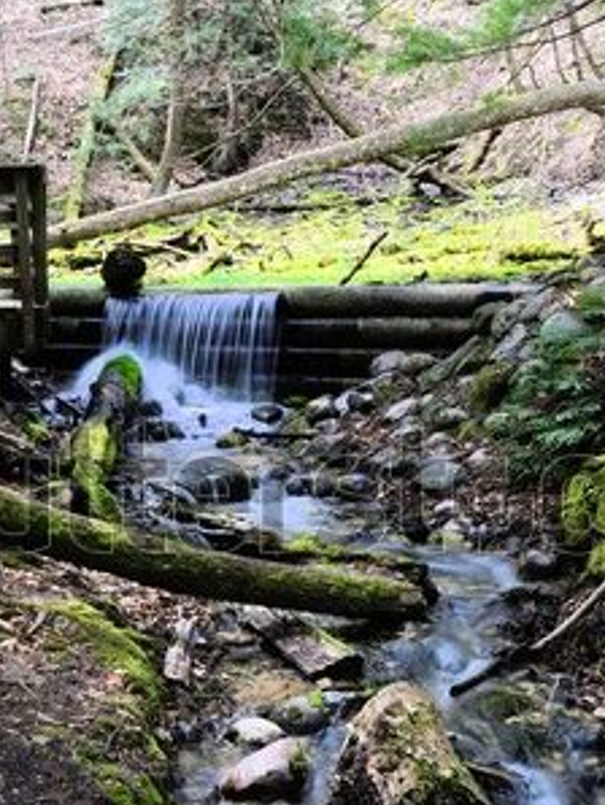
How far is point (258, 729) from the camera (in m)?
5.066
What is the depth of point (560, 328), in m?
8.359
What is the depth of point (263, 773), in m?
4.633
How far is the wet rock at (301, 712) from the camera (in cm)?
520.7
